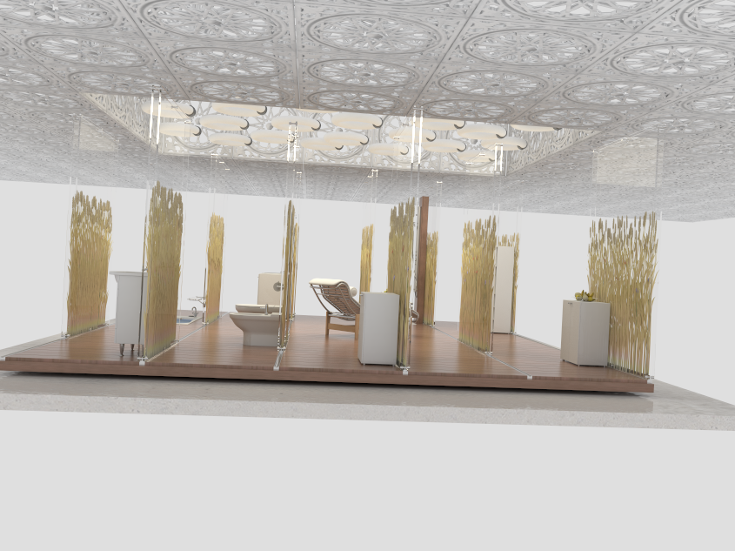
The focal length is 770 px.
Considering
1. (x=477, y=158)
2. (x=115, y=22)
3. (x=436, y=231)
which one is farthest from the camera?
(x=436, y=231)

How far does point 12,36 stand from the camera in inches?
261

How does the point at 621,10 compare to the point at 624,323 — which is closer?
the point at 621,10

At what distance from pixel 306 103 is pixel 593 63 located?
135 inches

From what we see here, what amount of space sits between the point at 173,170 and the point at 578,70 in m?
4.24

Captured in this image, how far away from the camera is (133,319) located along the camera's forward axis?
7.70m

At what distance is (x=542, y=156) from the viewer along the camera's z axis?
11896mm

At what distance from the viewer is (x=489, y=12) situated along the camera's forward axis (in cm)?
527

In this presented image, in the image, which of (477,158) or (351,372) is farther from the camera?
(477,158)

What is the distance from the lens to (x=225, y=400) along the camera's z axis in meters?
6.45

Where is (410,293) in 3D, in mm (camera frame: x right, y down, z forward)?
(424, 181, 7650)

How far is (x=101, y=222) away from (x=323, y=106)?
3.52 m

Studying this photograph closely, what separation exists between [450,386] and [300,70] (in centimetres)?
341

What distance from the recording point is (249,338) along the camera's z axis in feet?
30.4

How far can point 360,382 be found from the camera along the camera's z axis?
294 inches

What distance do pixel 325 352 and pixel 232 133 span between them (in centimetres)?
623

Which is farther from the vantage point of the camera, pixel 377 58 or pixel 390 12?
pixel 377 58

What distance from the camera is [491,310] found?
947 cm

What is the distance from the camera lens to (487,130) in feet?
35.5

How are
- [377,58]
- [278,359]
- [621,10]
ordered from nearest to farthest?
[621,10], [377,58], [278,359]

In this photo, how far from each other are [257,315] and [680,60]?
17.7 ft

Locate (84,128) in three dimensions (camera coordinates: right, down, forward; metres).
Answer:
(-3.34, -1.74, 9.24)

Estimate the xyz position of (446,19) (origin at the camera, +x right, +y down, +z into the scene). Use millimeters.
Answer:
(567, -1832, 5479)
